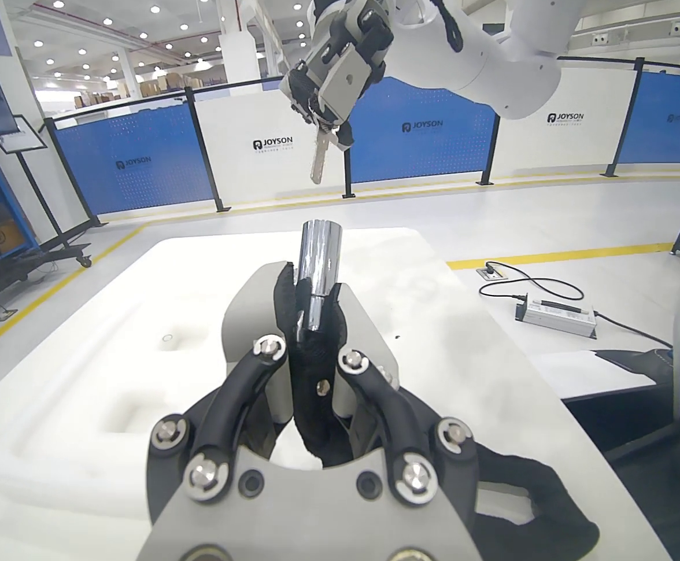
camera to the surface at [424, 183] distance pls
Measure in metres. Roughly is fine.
3.2

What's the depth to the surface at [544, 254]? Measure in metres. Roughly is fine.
1.8

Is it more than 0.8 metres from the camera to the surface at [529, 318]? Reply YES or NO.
YES

